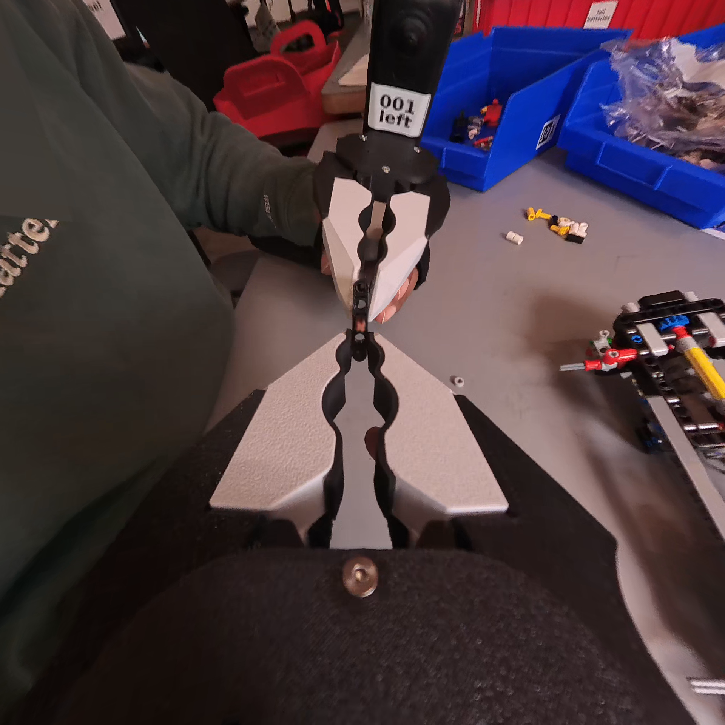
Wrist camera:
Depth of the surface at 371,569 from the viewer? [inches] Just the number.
2.0
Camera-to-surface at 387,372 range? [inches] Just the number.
4.1
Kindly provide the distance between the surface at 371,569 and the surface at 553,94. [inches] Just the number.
20.8
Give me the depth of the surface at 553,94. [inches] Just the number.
14.4
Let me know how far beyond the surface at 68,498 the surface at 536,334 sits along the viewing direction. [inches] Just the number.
3.8
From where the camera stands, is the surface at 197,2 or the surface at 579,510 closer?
surface at 579,510
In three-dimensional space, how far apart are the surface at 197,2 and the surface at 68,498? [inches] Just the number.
49.4
